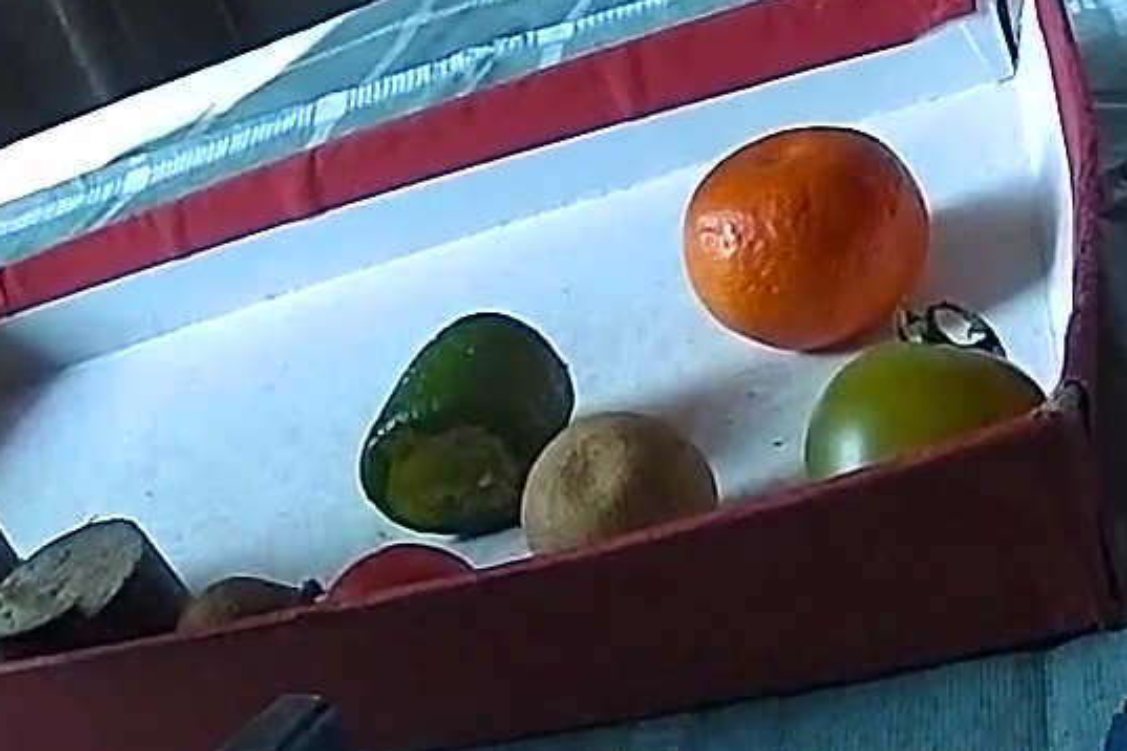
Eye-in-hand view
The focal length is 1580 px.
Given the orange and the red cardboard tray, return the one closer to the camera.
orange
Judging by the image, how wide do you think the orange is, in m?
0.043
